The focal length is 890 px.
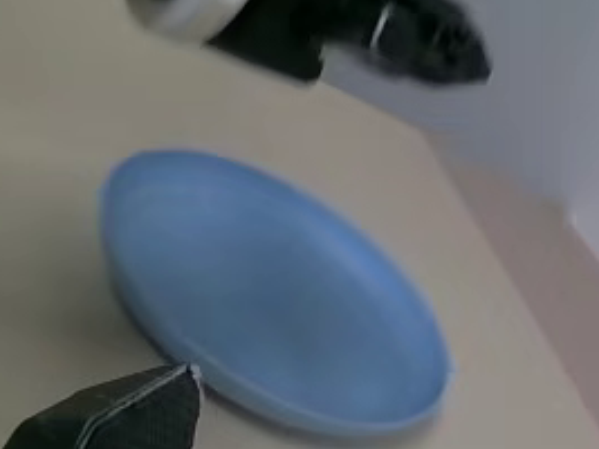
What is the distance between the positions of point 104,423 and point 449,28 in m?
0.229

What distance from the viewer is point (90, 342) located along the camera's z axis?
34.9 cm

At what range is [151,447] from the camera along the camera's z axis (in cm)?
8.7

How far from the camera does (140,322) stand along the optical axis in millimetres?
370

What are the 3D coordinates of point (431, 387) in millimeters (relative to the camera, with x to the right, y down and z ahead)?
(68, 84, 448)

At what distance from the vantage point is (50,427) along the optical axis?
76mm

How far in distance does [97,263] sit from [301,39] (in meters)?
0.161

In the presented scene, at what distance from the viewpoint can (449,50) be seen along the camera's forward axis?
28.7 cm

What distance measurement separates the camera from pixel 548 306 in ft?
2.229

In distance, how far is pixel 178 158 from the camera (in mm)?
490

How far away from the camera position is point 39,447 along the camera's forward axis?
74mm

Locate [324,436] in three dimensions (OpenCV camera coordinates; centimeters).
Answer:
(1.1, 9.3, 38.4)

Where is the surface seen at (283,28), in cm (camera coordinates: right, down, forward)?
(-0.4, -5.6, 26.8)

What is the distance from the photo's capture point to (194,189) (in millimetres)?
480

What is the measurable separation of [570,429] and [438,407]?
11.9cm
